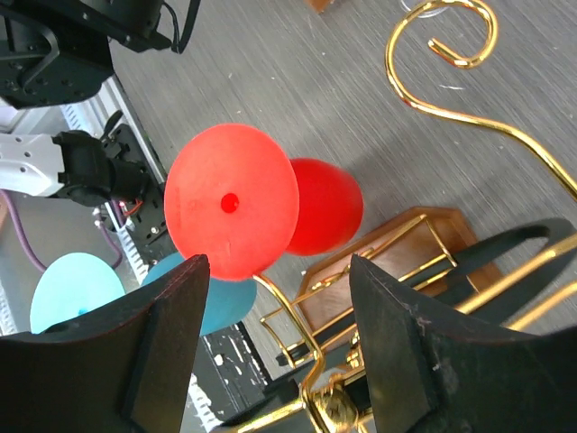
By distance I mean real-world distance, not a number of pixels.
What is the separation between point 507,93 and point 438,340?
388 mm

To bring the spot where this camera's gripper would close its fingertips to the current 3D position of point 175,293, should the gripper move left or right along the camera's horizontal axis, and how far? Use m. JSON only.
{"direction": "left", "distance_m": 0.030}

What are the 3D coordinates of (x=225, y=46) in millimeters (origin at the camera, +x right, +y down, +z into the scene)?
(-83, -251, 507)

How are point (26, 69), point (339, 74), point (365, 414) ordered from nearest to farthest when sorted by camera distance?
point (365, 414) < point (26, 69) < point (339, 74)

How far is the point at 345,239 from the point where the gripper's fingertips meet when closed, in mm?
169

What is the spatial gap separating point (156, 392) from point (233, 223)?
0.095m

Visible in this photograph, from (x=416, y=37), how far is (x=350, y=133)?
5.05 inches

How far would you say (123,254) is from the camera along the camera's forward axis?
0.583 meters

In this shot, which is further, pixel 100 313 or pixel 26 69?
pixel 26 69

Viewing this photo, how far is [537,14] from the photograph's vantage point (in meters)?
0.351

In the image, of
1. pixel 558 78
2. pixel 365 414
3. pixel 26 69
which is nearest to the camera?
pixel 365 414

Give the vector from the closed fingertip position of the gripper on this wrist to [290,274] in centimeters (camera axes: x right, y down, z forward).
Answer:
(1.1, 5.2, 30.8)

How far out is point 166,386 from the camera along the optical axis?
97mm

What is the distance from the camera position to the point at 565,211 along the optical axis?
1.109 ft

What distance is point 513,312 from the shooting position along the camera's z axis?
0.135 m

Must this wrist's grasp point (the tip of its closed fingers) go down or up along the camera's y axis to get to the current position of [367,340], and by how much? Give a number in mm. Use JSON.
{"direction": "down", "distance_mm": 23}

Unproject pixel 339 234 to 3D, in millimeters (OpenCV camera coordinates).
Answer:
(44, 11, 281)

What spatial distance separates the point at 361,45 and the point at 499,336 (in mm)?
433

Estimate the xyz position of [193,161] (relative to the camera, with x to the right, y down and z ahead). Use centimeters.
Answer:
(-4.5, -2.9, 17.8)

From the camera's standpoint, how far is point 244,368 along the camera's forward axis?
0.483m

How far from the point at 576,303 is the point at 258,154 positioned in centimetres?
35.4

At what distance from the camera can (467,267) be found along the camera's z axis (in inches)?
10.01

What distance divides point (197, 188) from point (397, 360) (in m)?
0.126

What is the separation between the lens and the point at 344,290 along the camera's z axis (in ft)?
1.390

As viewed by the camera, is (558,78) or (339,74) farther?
(339,74)

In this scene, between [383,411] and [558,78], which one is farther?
[558,78]

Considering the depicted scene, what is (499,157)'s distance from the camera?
0.362 metres
